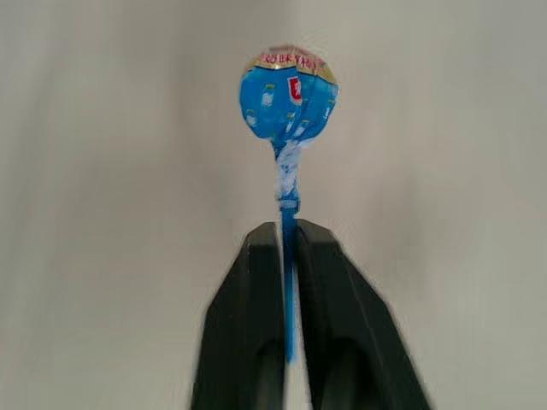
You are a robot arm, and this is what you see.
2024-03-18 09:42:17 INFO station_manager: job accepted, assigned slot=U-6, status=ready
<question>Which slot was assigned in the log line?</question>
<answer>The assigned slot was U-6.</answer>
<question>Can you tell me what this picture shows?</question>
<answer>A dark two-fingered gripper holds a wrapped candy on a blue stick above a plain pale surface.</answer>
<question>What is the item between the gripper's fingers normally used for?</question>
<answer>Eating as a sweet treat</answer>
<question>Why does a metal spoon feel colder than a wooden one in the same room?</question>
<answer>Metal conducts heat away from your hand faster than wood does.</answer>
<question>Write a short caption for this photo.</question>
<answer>Gripper holding a wrapped lollipop</answer>
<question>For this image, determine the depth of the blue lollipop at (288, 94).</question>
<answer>The blue lollipop at (288, 94) lies at roughly 3.5 inches from the camera.</answer>
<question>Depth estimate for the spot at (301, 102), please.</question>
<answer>The spot at (301, 102) is at a depth of 3.6 inches.</answer>
